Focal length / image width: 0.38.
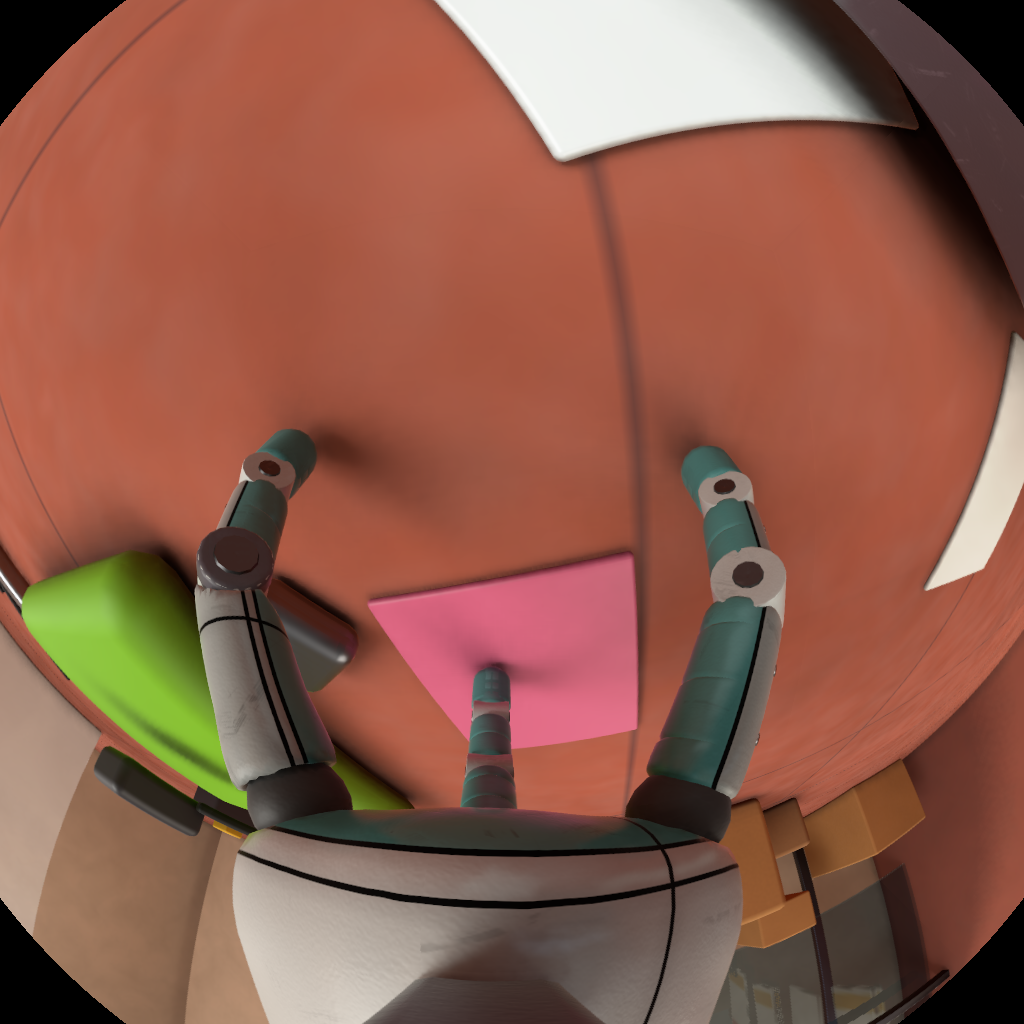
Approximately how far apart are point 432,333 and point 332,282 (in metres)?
0.032

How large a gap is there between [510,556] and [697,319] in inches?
3.69

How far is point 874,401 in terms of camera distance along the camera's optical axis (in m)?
0.095

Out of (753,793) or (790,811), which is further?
(790,811)

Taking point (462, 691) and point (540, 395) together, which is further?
point (462, 691)

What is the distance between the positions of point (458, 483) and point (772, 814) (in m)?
0.908

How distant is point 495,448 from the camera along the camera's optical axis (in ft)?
0.356

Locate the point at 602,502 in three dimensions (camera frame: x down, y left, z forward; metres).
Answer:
(-0.003, -0.028, 0.118)

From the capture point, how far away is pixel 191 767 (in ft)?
0.637

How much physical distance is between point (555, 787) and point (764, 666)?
0.295 m

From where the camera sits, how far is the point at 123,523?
0.401 ft

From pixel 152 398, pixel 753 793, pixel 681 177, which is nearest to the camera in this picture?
pixel 681 177

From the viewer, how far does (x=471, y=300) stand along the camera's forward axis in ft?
0.284

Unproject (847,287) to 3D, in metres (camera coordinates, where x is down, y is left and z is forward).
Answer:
(-0.072, -0.108, 0.075)

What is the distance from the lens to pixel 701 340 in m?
0.090

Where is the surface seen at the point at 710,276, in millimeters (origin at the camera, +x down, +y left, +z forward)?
(-63, -53, 81)

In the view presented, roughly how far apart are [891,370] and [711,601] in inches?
4.78

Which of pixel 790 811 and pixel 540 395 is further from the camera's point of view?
pixel 790 811

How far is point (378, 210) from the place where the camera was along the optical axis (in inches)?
2.84

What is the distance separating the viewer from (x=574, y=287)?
0.278ft

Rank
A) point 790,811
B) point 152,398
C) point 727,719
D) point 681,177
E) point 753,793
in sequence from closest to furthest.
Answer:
1. point 727,719
2. point 681,177
3. point 152,398
4. point 753,793
5. point 790,811

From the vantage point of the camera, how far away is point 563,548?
0.418ft

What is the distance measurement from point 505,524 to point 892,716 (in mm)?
667
